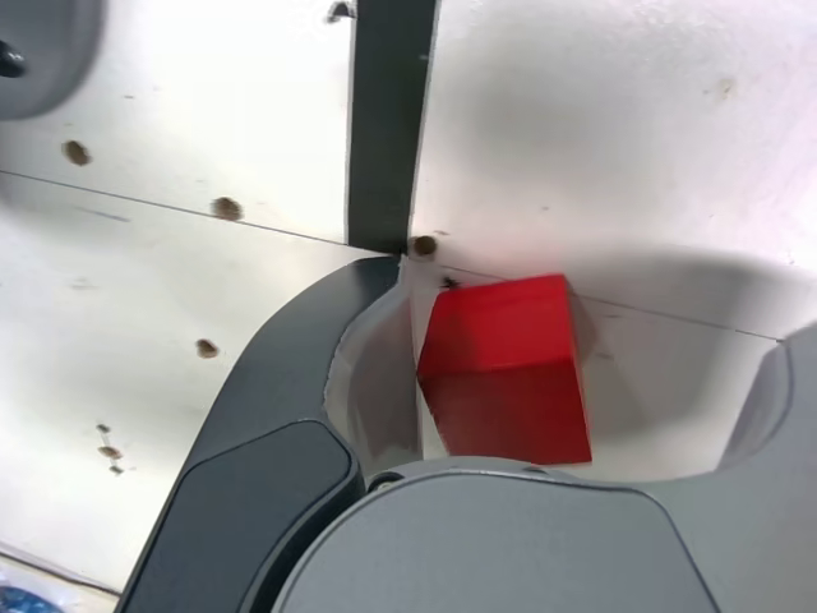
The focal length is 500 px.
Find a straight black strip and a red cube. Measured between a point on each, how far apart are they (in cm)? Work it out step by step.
Straight black strip: at (396, 28), depth: about 11.9 cm
Red cube: at (498, 370), depth: about 12.3 cm
Difference in the image plane: about 8.6 cm
Depth difference = 12.3 - 11.9 = 0.4 cm
Straight-line distance = sqrt(difference in the image plane^2 + depth difference^2) = sqrt(8.6^2 + 0.4^2) = 8.6 cm
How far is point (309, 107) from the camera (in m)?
0.134
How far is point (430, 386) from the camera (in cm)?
12.8
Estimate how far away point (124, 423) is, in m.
0.244
